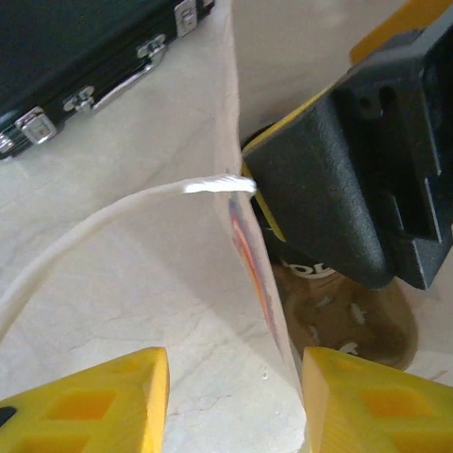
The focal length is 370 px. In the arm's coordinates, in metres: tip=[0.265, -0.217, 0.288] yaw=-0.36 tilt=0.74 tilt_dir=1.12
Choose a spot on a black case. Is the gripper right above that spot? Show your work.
Black case: pixel (23, 65)
Going straight down, the gripper lands at: (210, 344)
Offset right in the image ~ -0.176 m
Offset up in the image ~ 0.245 m
Image right, in the arm's axes = (cos(yaw), sin(yaw)) = (cos(-0.36), sin(-0.36)) = (0.936, -0.352)
Image up, in the arm's axes = (-sin(yaw), cos(yaw)) = (0.352, 0.936)
Move = offset right * image right + offset up * image up = -0.176 * (0.936, -0.352) + 0.245 * (0.352, 0.936) = (-0.078, 0.291) m
Goal = tip + move = (0.265, -0.217) + (-0.078, 0.291) = (0.187, 0.074) m
Length of the move = sqrt((-0.078)**2 + 0.291**2) = 0.301 m
Lined up (within 0.02 m)? 0.301 >= 0.02, so no
